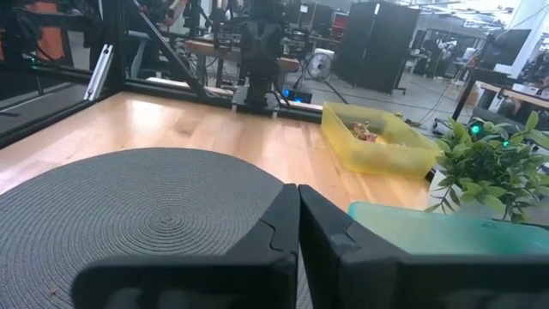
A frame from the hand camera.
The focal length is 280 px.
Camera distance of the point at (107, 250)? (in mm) 269 mm
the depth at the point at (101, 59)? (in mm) 650 mm
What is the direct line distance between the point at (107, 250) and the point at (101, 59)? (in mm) 552 mm
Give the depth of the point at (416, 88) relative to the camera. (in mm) 4734 mm
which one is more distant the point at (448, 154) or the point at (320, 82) The point at (320, 82)
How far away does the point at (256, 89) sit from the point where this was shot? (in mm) 723 mm
